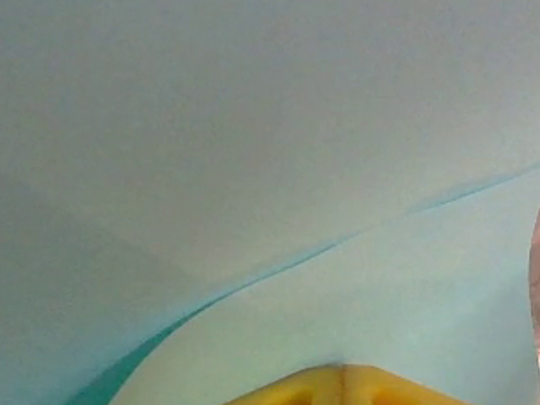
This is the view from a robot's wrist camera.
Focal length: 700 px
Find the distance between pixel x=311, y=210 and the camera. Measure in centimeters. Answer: 7.9
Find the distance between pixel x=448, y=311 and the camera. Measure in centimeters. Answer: 11.0
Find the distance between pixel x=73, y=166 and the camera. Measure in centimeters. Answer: 5.6
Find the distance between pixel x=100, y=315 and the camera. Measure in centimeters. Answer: 6.4
